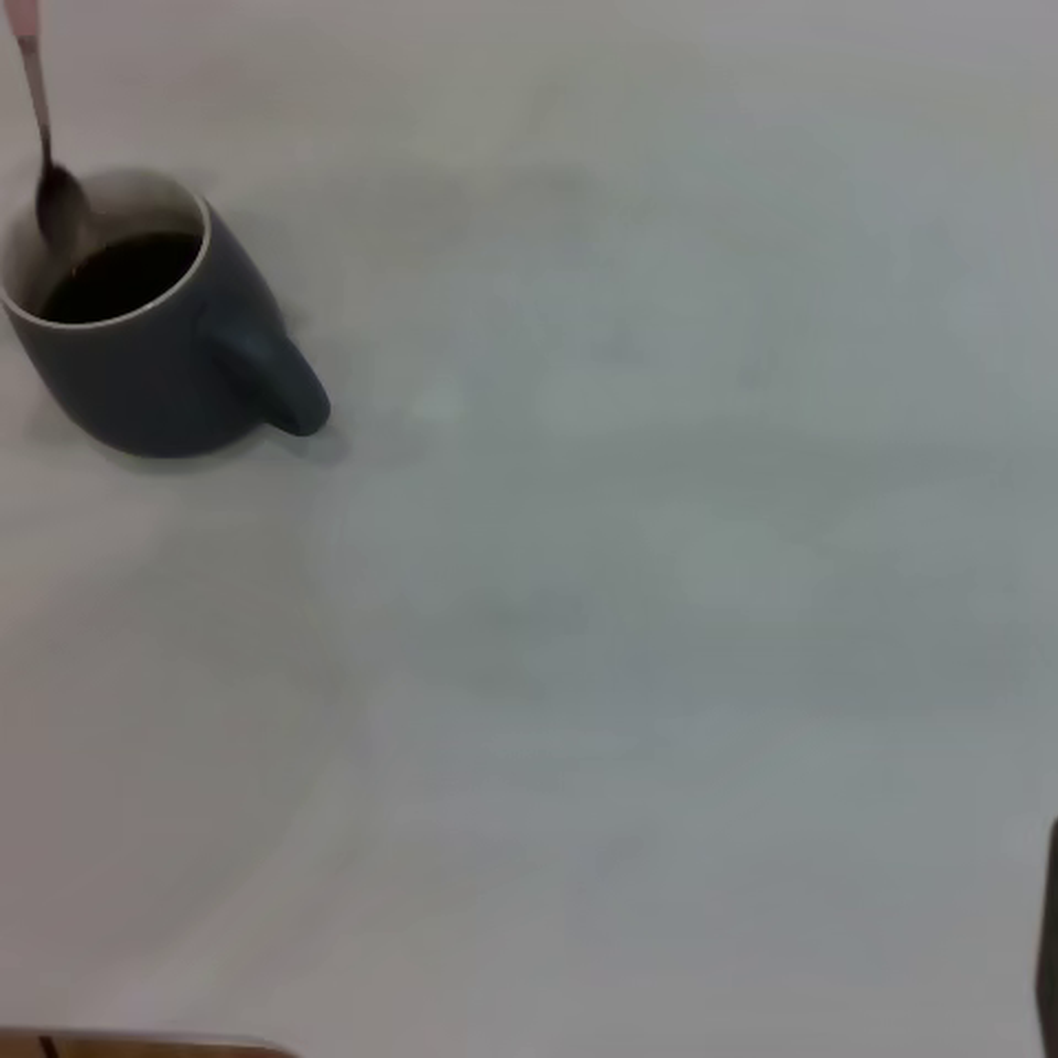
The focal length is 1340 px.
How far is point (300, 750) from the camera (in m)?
0.505
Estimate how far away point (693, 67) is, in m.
0.680
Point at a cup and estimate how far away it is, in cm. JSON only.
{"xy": [173, 375], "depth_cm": 51.5}
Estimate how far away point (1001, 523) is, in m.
0.550
